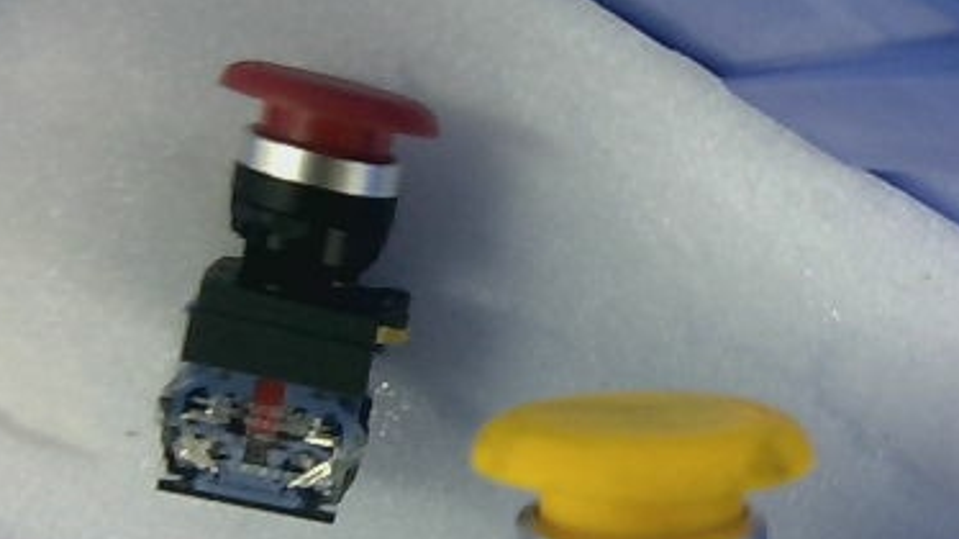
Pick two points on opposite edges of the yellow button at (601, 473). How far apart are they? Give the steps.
Physical size ≈ 3.5 cm
Endpoints: (483, 473), (803, 473)
Size in the image = 803 - 483 = 320 px
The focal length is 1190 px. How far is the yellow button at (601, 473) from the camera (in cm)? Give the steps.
Distance = focal length × physical size / size in the image = 1190 × 3.5 / 320 = 13.0 cm
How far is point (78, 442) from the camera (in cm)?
23.8
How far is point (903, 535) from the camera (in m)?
0.26
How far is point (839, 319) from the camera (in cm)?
24.6
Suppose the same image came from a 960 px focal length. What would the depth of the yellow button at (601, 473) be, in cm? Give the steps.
Distance = focal length × physical size / size in the image = 960 × 3.5 / 320 = 10.5 cm
